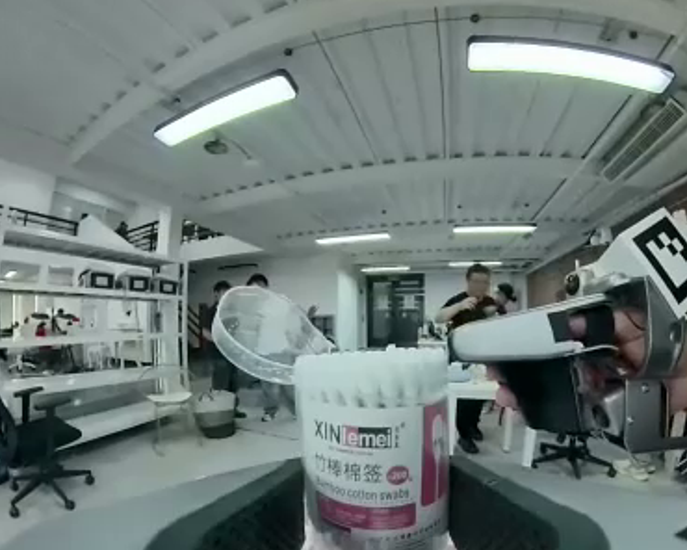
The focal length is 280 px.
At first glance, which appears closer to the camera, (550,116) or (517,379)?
(517,379)

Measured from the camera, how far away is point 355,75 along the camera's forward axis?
189.5 cm

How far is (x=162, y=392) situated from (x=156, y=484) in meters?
1.857

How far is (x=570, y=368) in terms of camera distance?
140 mm

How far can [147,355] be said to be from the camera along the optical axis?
4411 millimetres

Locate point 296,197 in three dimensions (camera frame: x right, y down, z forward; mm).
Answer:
(-661, -1078, 3948)

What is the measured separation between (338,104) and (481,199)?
252.8 centimetres

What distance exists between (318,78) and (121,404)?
3.821 m

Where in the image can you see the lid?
(260,340)

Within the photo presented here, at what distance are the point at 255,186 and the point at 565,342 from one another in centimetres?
395.9

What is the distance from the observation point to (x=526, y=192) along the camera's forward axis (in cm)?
335.0

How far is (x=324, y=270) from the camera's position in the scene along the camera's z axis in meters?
5.797

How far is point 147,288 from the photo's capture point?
2716mm

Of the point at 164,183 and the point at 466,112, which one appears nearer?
the point at 466,112

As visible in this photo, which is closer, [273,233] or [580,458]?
[580,458]

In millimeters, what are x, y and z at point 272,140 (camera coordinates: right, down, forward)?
(-710, -1334, 2714)

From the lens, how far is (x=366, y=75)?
6.213 ft

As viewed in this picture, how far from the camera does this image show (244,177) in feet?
11.261
